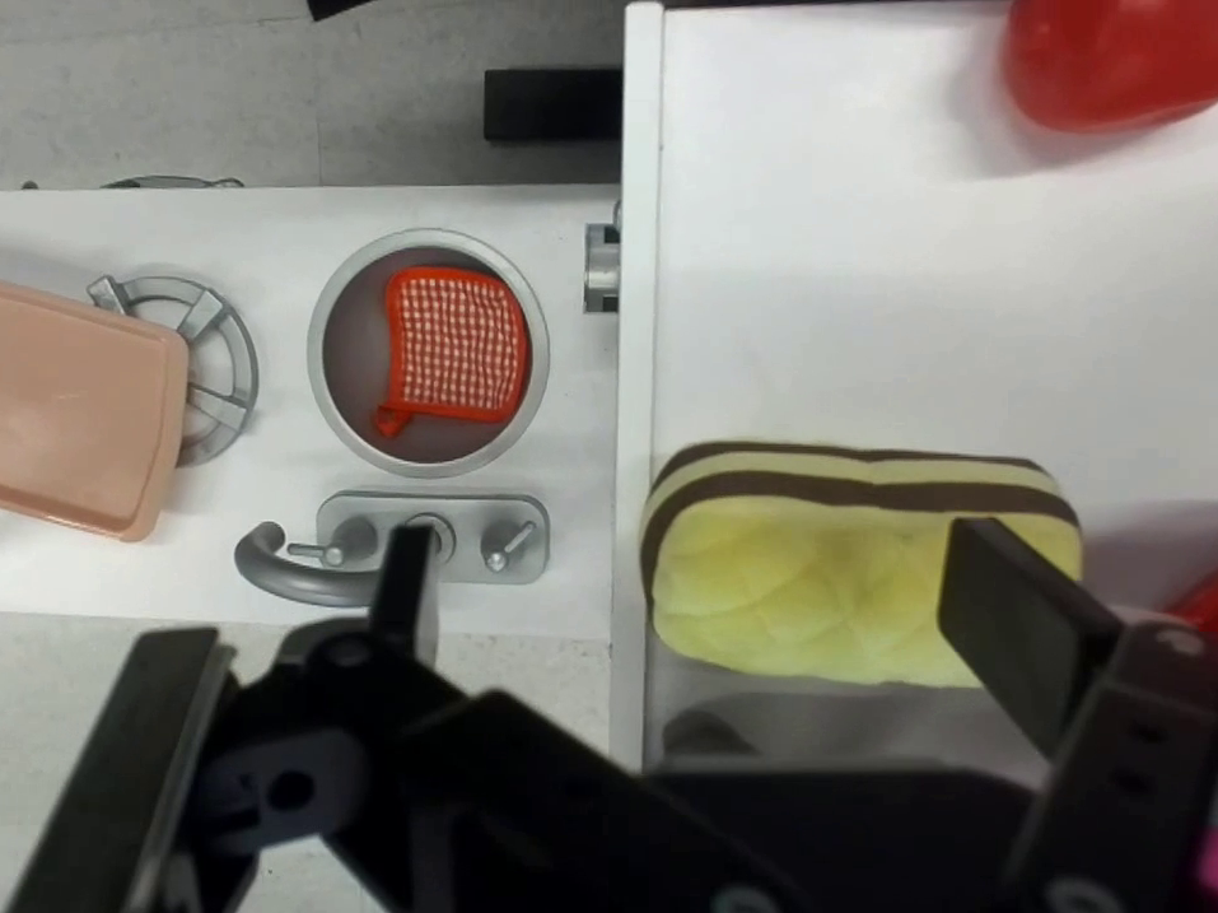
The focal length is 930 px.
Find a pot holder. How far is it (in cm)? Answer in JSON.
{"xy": [458, 343], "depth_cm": 64.6}
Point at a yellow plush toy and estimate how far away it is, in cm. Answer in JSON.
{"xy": [833, 566], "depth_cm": 18.6}
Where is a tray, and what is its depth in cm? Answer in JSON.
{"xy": [23, 397], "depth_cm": 62.5}
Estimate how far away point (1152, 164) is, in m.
0.215
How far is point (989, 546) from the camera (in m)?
0.145
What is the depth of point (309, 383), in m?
0.628
